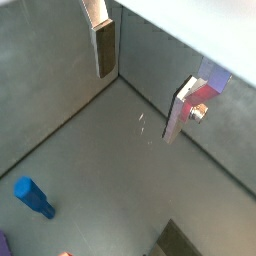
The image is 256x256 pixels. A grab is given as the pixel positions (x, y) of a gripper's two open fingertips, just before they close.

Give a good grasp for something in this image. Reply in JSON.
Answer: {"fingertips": [[20, 215], [44, 179]]}

